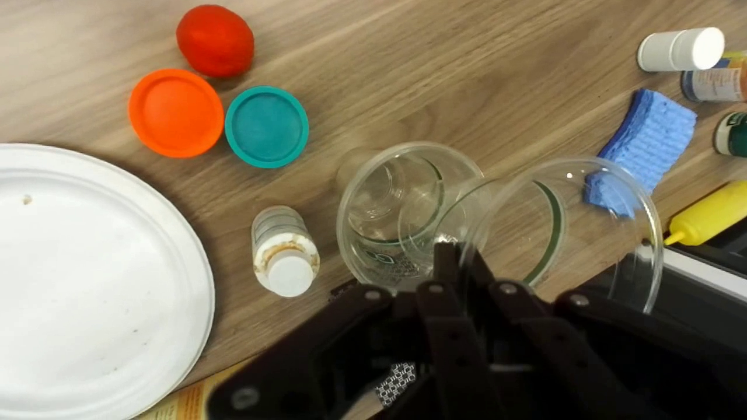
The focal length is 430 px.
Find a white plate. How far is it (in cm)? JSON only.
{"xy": [107, 293], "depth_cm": 31.7}
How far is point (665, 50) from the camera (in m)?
0.367
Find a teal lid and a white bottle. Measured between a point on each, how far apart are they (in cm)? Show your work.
Teal lid: at (265, 117), depth ≈ 26.8 cm
White bottle: at (283, 248), depth ≈ 26.7 cm
Difference in the image plane ≈ 8.3 cm
Depth difference = 26.8 - 26.7 = 0.1 cm
Distance = √(difference in the image plane² + depth difference²) = √(8.3² + 0.1²) = 8.3 cm
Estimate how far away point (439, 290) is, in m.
0.127
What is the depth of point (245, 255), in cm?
34.0
